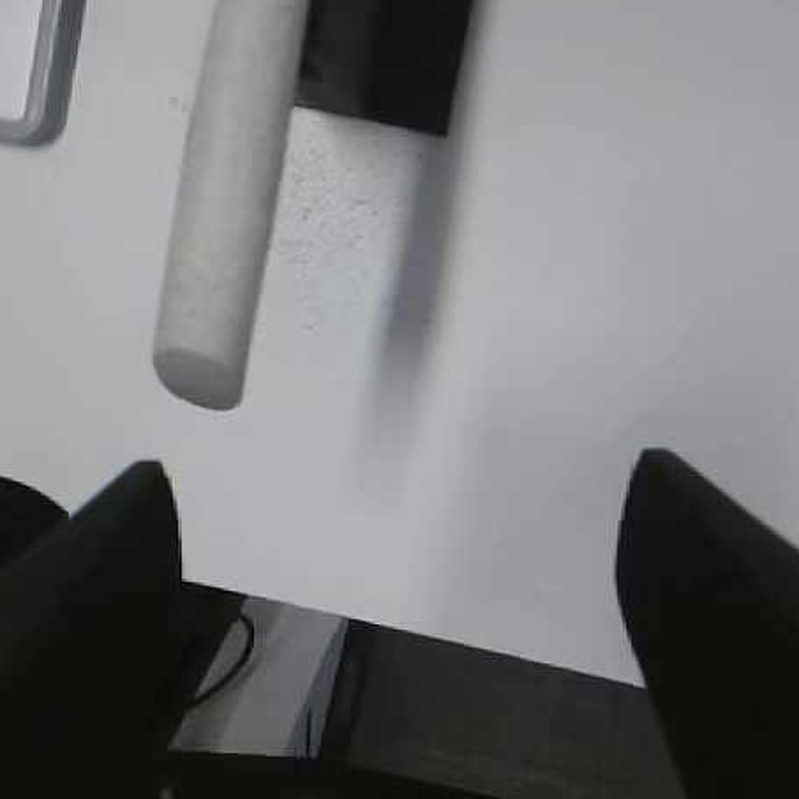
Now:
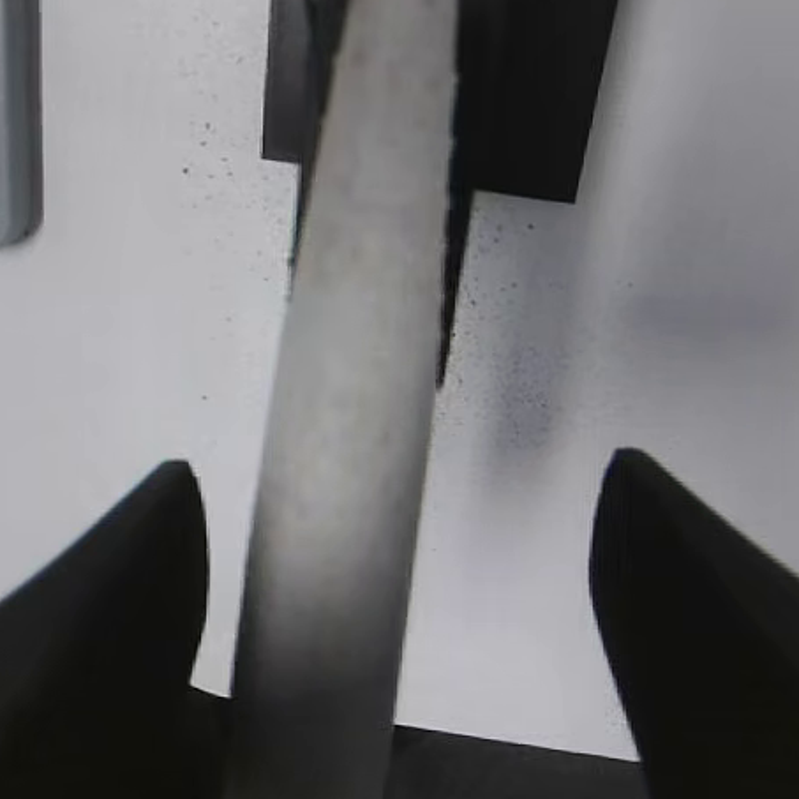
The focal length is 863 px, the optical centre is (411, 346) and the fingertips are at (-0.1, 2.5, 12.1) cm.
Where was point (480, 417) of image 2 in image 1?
[376, 307]
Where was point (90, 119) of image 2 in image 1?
[116, 50]
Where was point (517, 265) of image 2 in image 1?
[408, 185]
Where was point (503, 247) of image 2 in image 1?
[398, 171]
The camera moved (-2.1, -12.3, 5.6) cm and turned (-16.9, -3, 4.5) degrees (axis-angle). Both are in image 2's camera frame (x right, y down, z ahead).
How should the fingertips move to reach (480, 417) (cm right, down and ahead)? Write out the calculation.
Same point in image 1: (376, 307)
Lens distortion: small
With the camera's turn undone = (376, 307) rotated by (16.9, 3, -4.5) degrees = (407, 42)
Parallax in y = 42 − 417 = -375 px
Pixels from centre = 42 − 346 = -304 px
Depth = (focal length × move down − pixels from centre × move ahead) / parallax = (863 × (-12.3) − (-304) × 5.6) / (-375) = (-10614.9 − (-1702.4)) / (-375) = -8912.5 / (-375) = 23.8 cm
Right of the camera = (x − centre x) × depth / focal length = (480 − 411) × 23.8 / 863 = 1.9 cm
Down from the camera = (y − centre y) × depth / focal length = (417 − 346) × 23.8 / 863 = 2.0 cm
Offset = (right, down, depth) − fingertips = (1.9, 2.0, 23.8) − (-0.1, 2.5, 12.1) = (2.0, -0.5, 11.7) cm
Would the fingertips close on that exact spot? no
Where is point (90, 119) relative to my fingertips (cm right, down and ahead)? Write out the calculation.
Same point in image 1: (116, 50)
Lens distortion: small
With the camera's turn undone = (116, 50) rotated by (16.9, 3, -4.5) degrees = (87, -239)
Parallax in y = -239 − 119 = -358 px
Pixels from centre = -239 − 346 = -585 px
Depth = (focal length × move down − pixels from centre × move ahead) / parallax = (863 × (-12.3) − (-585) × 5.6) / (-358) = (-10614.9 − (-3276)) / (-358) = -7338.9 / (-358) = 20.5 cm
Right of the camera = (x − centre x) × depth / focal length = (90 − 411) × 20.5 / 863 = -7.6 cm
Down from the camera = (y − centre y) × depth / focal length = (119 − 346) × 20.5 / 863 = -5.4 cm
Offset = (right, down, depth) − fingertips = (-7.6, -5.4, 20.5) − (-0.1, 2.5, 12.1) = (-7.5, -7.9, 8.4) cm
Would the fingertips close on that exact spot? no
